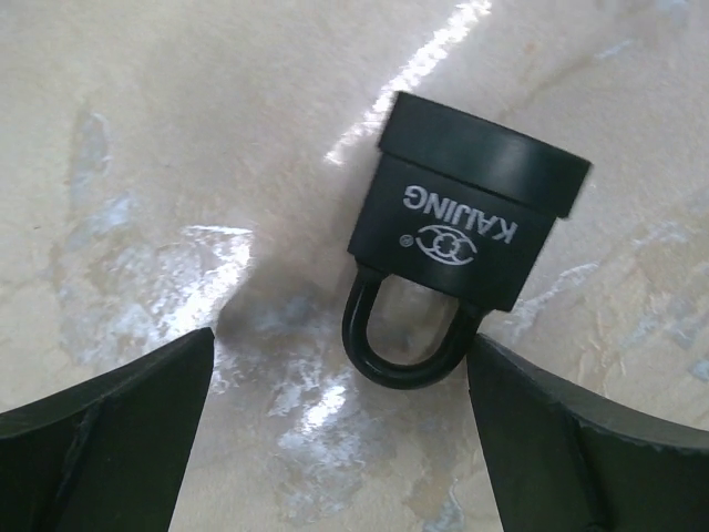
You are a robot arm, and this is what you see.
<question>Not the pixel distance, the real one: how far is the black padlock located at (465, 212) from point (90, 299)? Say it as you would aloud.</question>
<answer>fourteen centimetres</answer>
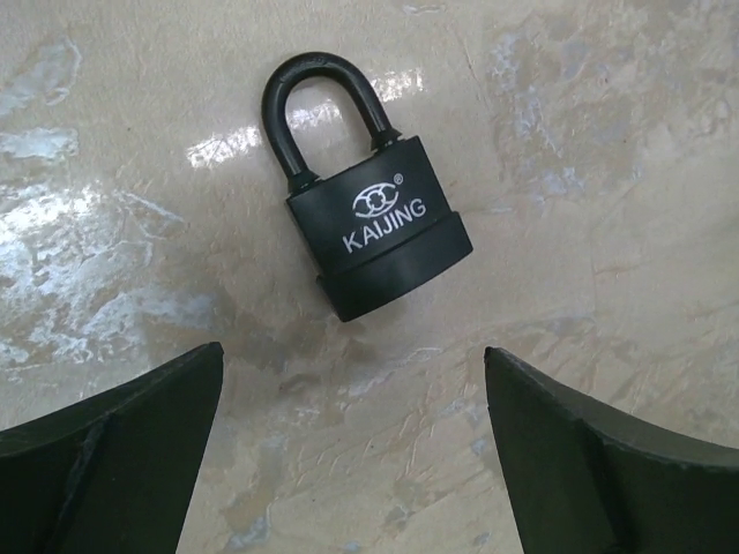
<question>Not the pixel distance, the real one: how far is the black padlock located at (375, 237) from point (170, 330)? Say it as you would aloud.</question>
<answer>eight centimetres</answer>
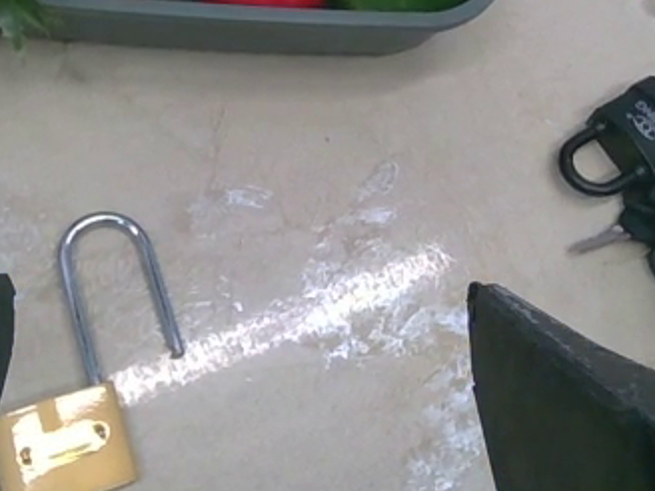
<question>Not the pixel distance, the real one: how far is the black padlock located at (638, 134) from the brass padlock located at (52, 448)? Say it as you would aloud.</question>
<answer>thirty-five centimetres</answer>
